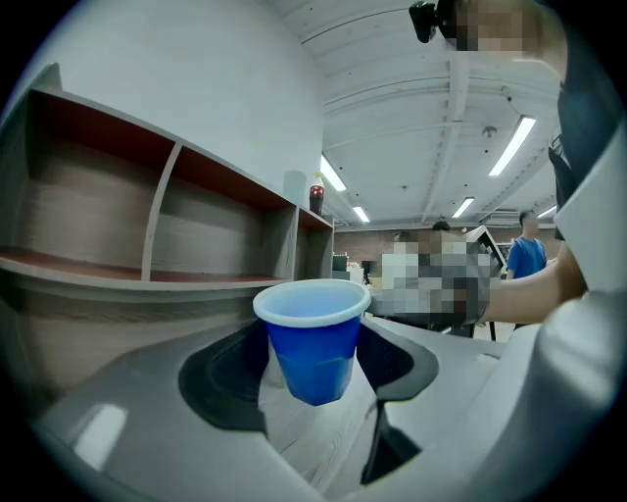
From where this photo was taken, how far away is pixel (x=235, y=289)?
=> 37.5 centimeters from the camera.
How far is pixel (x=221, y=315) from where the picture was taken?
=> I'd estimate 33.6 centimeters.
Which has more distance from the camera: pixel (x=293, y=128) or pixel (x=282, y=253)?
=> pixel (x=293, y=128)
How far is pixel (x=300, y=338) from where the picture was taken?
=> I'd estimate 8.0 centimeters.
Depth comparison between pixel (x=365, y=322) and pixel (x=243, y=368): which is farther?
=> Pixel (x=365, y=322), by depth.
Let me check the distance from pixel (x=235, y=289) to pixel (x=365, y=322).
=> Around 38.1 centimeters, point to point.
